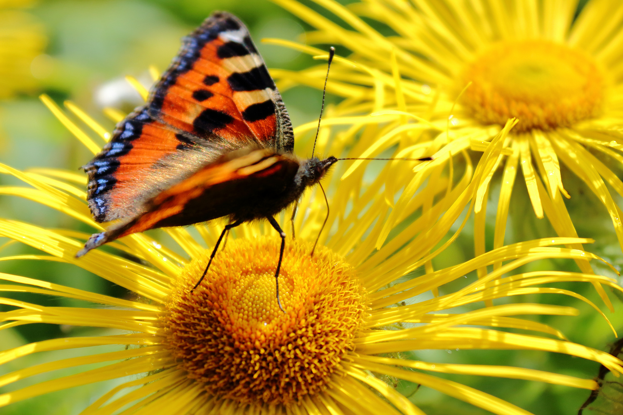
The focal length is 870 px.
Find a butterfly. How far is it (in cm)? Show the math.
Position in the image: (203, 146)
Opposite edges: (76, 256), (270, 79)
Span in the image = √((270 − 76)² + (256 − 79)²) = 263 px
Actual span ≈ 3.1 cm
Distance = focal length × actual span ÷ span in the image = 870 × 3.1 ÷ 263 = 10.3 cm
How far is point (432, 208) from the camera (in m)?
0.098
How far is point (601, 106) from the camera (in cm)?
10.9
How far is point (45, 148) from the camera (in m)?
0.134
